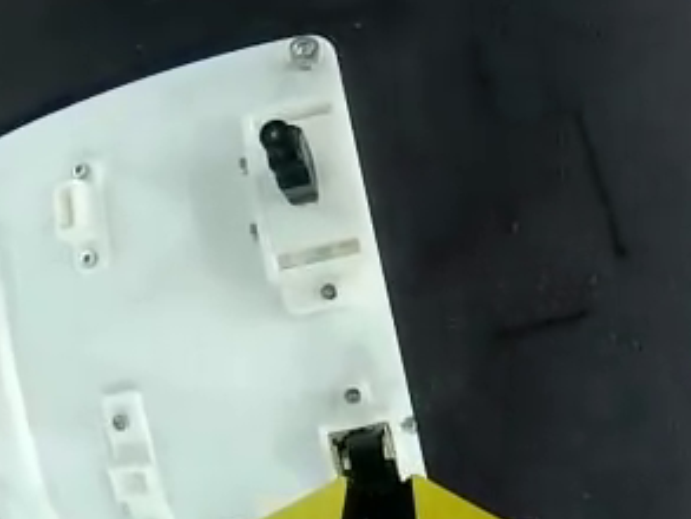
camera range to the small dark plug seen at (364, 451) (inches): 4.5
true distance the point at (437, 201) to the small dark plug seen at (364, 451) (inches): 3.4
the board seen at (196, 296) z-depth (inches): 6.0
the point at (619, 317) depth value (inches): 6.1
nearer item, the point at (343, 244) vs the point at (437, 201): point at (343, 244)
